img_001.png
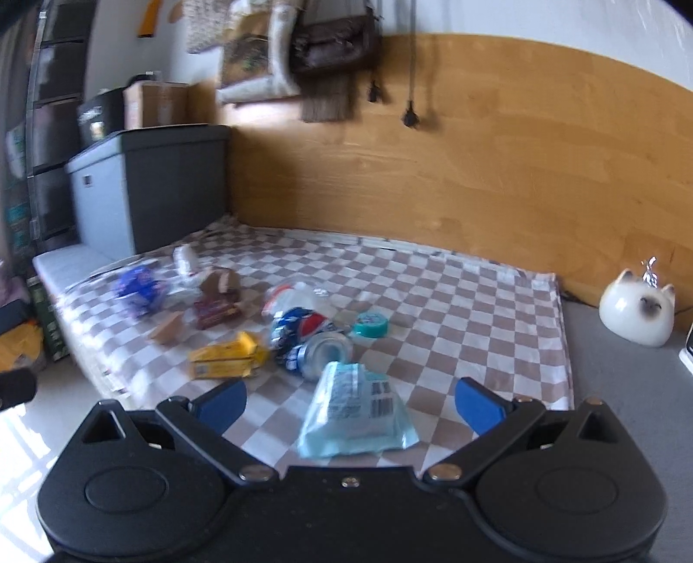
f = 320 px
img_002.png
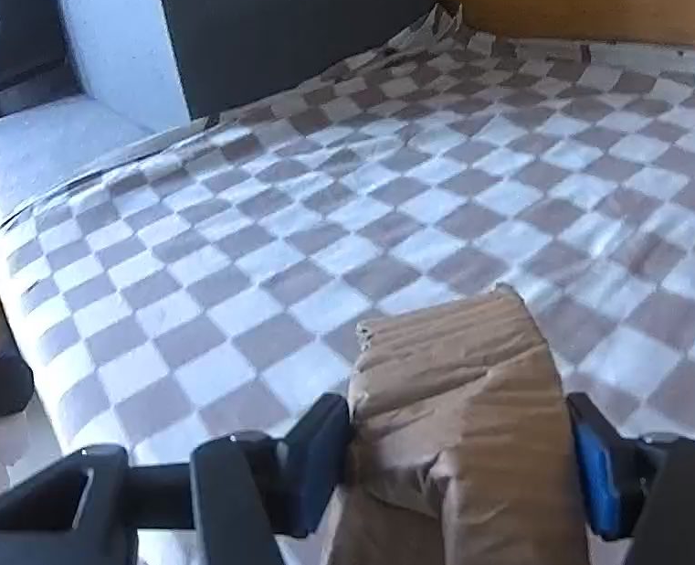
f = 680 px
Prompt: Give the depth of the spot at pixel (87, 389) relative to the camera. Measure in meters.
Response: Its depth is about 0.363 m.

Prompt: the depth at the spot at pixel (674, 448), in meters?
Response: Around 0.089 m.

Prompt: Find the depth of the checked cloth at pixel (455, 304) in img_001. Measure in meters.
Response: Looks like 0.552 m.

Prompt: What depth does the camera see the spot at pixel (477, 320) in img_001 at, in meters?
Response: Looks like 0.500 m.

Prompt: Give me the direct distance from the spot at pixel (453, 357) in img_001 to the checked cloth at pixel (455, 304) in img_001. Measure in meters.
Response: Approximately 0.161 m.

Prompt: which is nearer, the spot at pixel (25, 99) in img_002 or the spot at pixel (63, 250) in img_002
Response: I'd say the spot at pixel (63, 250) in img_002.

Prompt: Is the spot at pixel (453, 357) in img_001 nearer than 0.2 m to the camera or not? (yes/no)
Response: no

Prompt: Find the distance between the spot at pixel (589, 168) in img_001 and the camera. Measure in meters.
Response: Looks like 0.479 m.

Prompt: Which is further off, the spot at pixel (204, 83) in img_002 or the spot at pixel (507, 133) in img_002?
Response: The spot at pixel (204, 83) in img_002 is further away.

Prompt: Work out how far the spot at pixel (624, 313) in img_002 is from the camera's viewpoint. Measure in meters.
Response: It's roughly 0.318 m from the lens.

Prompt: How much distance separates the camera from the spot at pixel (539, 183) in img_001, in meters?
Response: The spot at pixel (539, 183) in img_001 sits about 0.547 m away.

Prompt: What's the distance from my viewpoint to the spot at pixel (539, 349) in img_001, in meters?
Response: I'd estimate 0.424 m.

